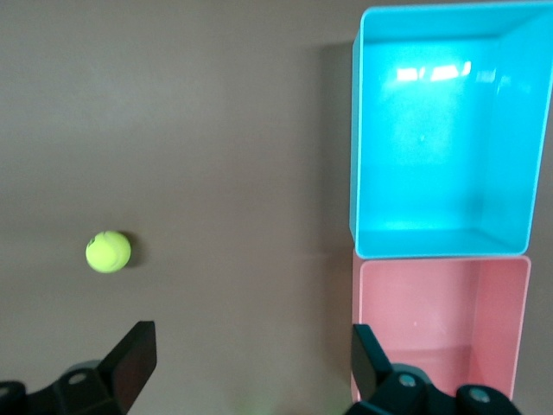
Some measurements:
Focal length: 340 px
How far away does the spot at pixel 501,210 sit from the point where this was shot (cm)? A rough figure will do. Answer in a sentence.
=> Along the camera's viewing axis, the spot at pixel 501,210 is 51 centimetres out.
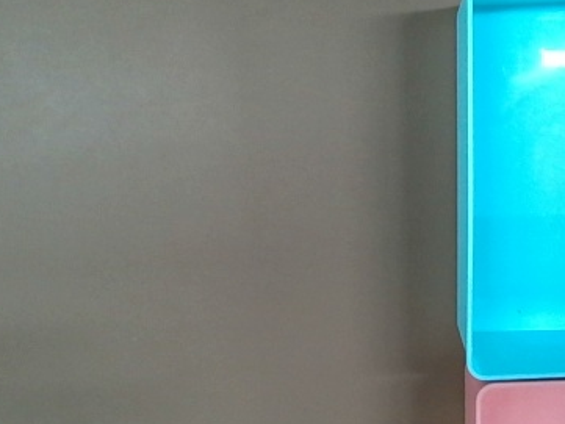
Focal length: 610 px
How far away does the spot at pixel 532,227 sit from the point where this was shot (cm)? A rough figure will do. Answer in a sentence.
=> Along the camera's viewing axis, the spot at pixel 532,227 is 55 centimetres out.
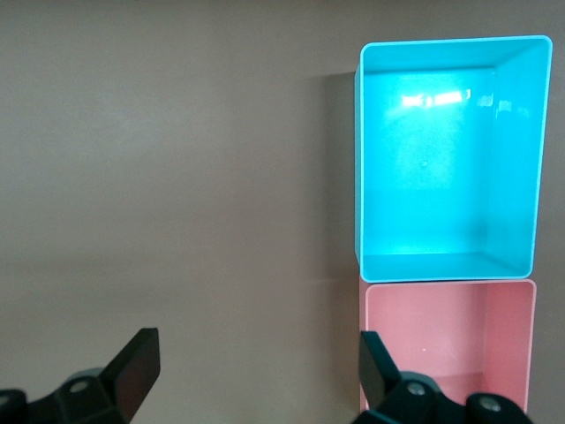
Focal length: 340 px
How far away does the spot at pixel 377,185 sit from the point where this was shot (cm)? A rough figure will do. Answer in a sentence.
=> Along the camera's viewing axis, the spot at pixel 377,185 is 56 centimetres out.
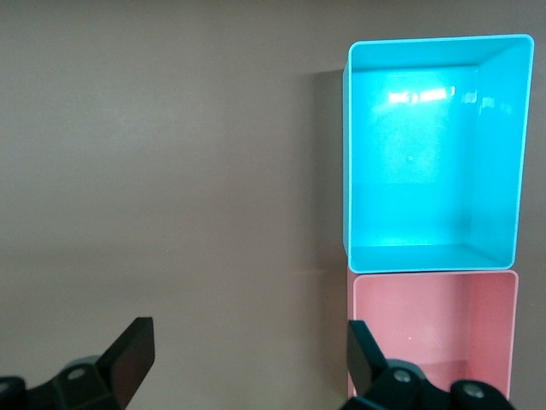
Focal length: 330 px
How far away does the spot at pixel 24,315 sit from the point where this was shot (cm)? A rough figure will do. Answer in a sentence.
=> Along the camera's viewing axis, the spot at pixel 24,315 is 61 centimetres out.
